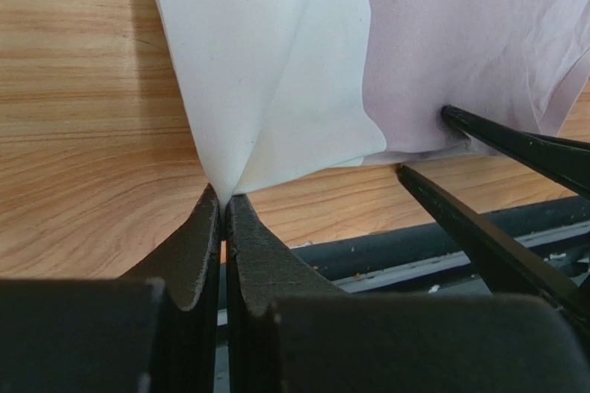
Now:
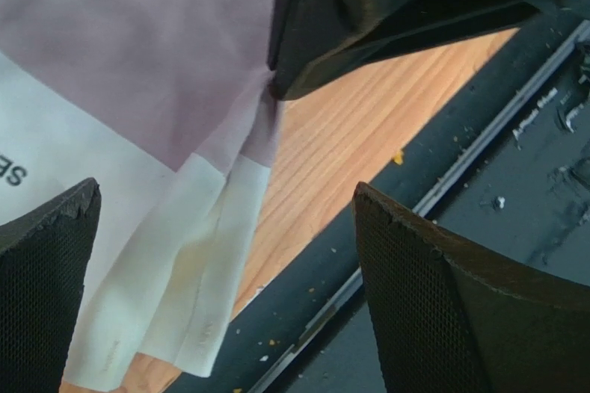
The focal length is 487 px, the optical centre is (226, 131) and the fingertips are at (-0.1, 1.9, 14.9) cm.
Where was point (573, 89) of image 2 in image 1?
[571, 262]
